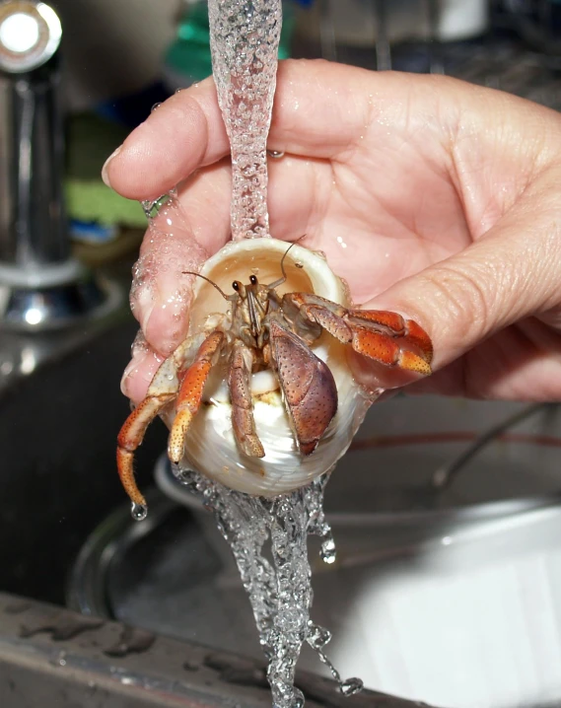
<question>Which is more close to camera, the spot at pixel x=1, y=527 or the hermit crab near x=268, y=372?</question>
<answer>the hermit crab near x=268, y=372</answer>
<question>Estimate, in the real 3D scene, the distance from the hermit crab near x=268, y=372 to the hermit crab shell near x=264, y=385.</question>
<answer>about 0.3 inches</answer>
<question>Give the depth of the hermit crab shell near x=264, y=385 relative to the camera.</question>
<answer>about 13.1 inches</answer>
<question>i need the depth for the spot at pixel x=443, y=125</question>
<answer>about 14.5 inches</answer>
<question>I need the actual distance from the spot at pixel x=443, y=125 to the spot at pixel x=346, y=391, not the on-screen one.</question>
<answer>about 3.3 inches</answer>
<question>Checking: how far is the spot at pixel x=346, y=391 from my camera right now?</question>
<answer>about 12.8 inches</answer>
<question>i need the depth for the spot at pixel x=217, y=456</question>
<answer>about 12.7 inches</answer>
